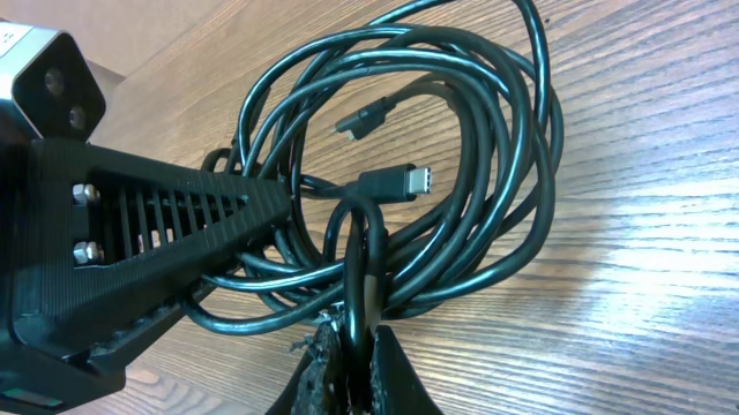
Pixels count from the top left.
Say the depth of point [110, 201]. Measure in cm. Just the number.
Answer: 11.9
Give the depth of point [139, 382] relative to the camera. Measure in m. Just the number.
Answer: 0.459
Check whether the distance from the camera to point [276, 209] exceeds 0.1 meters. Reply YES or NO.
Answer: YES
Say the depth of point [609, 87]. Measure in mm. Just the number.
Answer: 213
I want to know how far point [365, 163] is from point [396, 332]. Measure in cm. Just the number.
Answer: 13.7
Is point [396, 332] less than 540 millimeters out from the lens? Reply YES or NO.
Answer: YES
